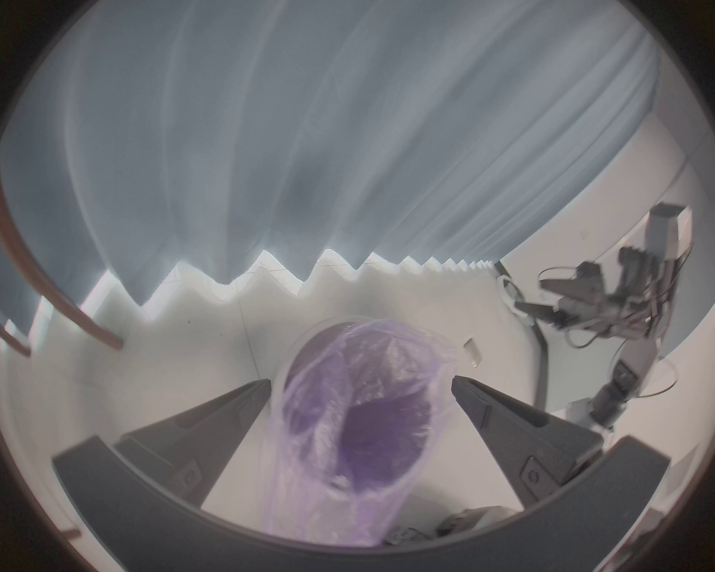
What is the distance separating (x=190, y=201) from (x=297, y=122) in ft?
0.689

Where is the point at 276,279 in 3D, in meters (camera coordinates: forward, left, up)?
(0.495, 0.215, 0.023)

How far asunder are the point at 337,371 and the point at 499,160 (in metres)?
0.643

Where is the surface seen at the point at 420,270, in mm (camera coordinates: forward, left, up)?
(885, -304, 78)

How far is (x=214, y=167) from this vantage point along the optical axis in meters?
0.185

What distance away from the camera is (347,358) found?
21.1 centimetres

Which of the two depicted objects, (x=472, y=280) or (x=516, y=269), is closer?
(x=472, y=280)

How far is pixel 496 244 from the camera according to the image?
3.602ft

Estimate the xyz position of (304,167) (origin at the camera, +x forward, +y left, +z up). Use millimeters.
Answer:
(306, 94, 217)

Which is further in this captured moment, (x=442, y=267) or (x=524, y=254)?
(x=524, y=254)

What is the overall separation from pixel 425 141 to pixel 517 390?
49.74 inches

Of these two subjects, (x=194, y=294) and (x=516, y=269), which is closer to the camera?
(x=194, y=294)

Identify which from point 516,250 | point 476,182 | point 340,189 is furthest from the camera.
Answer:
point 516,250

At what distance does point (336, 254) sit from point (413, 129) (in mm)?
439

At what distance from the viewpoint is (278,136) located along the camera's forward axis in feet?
0.744

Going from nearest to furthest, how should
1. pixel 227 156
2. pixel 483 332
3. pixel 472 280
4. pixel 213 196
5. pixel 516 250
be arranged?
pixel 227 156
pixel 213 196
pixel 483 332
pixel 472 280
pixel 516 250

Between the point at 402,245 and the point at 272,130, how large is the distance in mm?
549

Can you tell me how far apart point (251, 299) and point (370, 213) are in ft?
1.220

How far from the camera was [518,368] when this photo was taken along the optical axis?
0.937 meters

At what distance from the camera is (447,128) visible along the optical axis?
0.302 m

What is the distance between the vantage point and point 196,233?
0.274 m

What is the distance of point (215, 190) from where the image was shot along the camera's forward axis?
20.8cm

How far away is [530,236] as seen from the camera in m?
1.364
